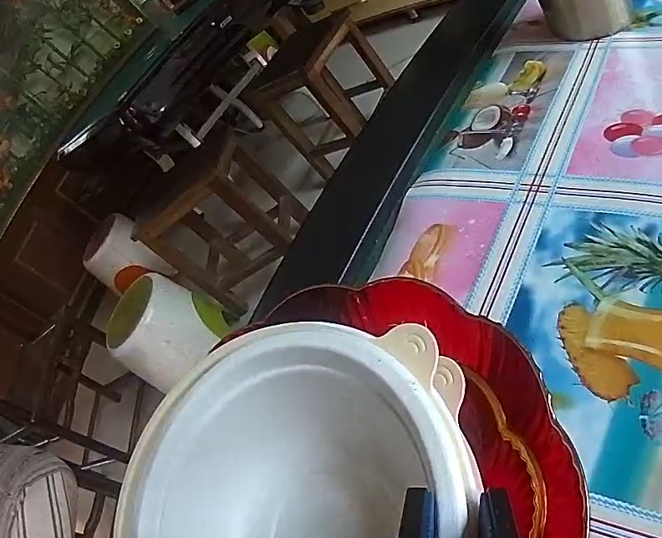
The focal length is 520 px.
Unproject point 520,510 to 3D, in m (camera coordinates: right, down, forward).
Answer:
(0.054, 0.070, 0.131)

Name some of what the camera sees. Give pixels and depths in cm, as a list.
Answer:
- red plate (517, 431): 14.3 cm

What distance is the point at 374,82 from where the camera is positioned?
1.704 m

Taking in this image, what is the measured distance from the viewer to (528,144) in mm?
257

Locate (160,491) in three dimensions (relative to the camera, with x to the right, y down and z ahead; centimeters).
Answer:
(-6.2, 7.3, 16.0)

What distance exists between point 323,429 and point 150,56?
1.818 metres

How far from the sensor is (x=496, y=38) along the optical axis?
1.123 ft

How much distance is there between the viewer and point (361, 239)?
0.283 m

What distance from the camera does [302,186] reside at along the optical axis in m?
1.871

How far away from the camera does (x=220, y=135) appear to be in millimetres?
1458

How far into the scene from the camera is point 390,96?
14.65 inches

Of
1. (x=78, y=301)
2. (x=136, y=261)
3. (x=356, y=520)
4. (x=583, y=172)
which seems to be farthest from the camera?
(x=78, y=301)

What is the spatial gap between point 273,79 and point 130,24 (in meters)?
1.967

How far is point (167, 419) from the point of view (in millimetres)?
167

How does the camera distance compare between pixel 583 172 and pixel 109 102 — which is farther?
pixel 109 102

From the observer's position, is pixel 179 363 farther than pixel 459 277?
Yes

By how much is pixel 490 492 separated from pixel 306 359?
0.070 meters

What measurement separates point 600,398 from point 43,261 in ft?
9.104
